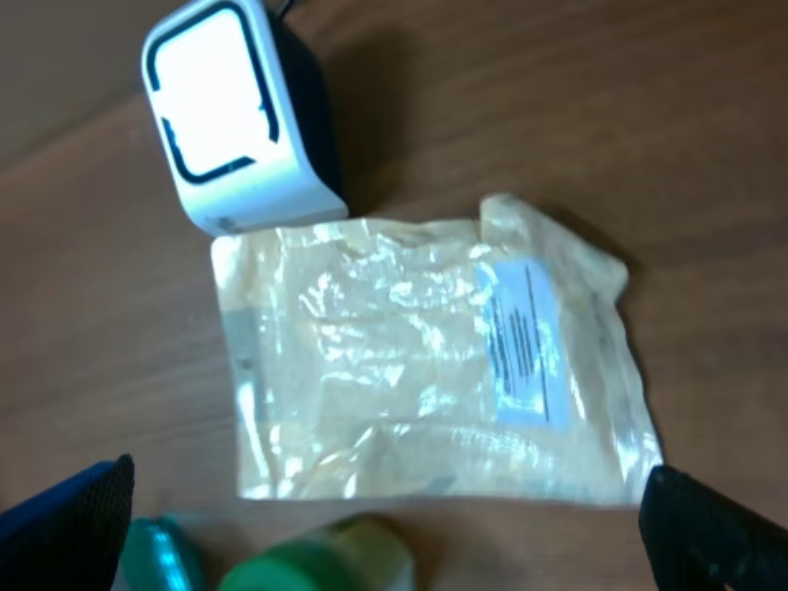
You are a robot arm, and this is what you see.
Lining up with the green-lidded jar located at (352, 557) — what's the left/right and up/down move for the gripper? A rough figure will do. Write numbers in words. left: one inch; down: five inches
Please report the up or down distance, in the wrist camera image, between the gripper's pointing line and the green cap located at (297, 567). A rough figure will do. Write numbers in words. down: five inches
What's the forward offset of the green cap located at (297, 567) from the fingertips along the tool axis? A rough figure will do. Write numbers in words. three inches
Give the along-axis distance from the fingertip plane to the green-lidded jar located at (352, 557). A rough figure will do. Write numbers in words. four inches
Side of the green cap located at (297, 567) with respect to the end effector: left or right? left
